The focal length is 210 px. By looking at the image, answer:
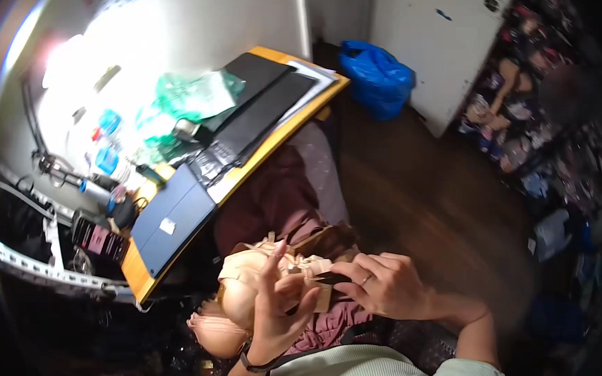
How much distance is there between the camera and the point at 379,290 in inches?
7.71

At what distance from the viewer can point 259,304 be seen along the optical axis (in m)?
0.204

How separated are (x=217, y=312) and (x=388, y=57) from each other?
1.544m

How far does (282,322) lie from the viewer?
203 mm

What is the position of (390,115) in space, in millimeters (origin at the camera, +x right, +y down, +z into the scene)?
(566, -466, 1206)

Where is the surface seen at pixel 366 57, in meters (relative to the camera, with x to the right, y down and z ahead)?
(0.392, -0.804, 1.073)

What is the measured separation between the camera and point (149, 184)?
0.459 meters

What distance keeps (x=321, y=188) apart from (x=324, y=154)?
124 millimetres

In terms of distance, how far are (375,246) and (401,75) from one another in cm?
111.3

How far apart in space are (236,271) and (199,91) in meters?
0.451

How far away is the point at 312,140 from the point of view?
75.8 centimetres

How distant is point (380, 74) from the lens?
1.043m

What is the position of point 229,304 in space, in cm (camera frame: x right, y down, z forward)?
(-13.0, 20.8, 32.1)

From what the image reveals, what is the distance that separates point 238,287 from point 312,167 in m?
0.503

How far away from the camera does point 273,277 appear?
8.34 inches

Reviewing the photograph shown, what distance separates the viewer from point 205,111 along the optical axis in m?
0.500

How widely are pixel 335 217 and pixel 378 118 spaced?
767mm

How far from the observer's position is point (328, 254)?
0.462 m
